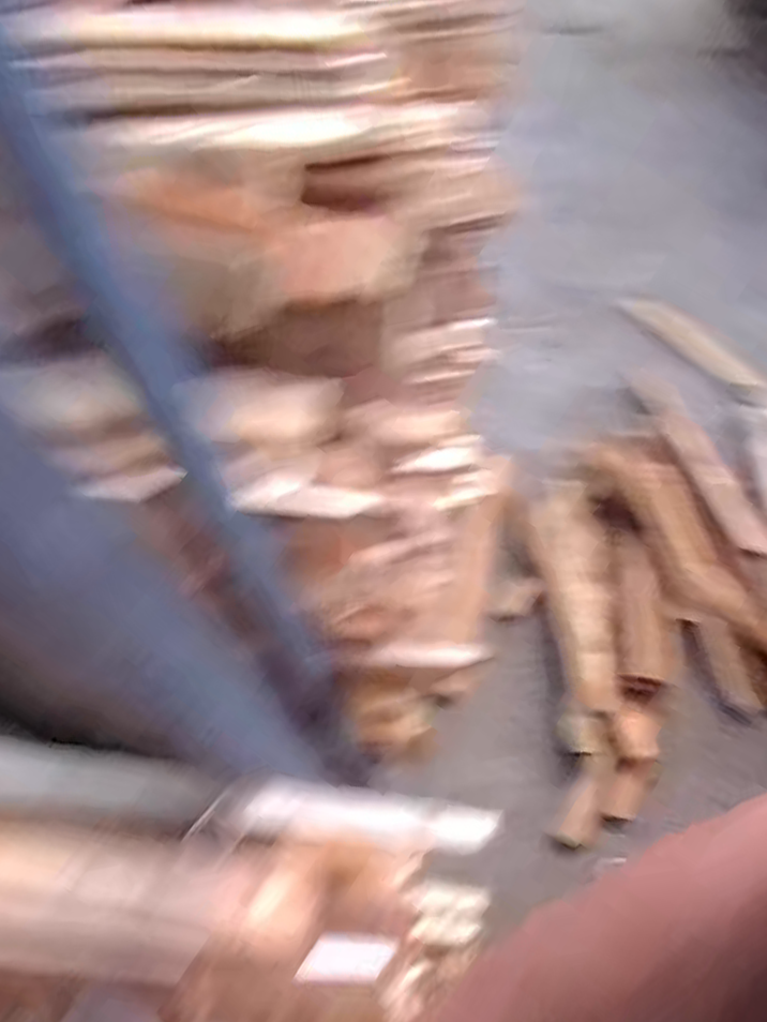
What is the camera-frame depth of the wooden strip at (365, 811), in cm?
42.0
